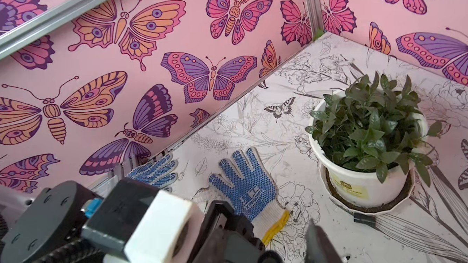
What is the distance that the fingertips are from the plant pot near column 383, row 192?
Around 33.9 cm
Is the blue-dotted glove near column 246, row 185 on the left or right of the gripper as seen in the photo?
Left
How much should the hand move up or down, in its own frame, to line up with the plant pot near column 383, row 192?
Down by 19.0 cm
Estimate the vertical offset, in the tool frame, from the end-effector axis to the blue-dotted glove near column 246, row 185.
Down by 29.0 cm
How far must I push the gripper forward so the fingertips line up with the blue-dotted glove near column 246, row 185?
Around 32.8 cm
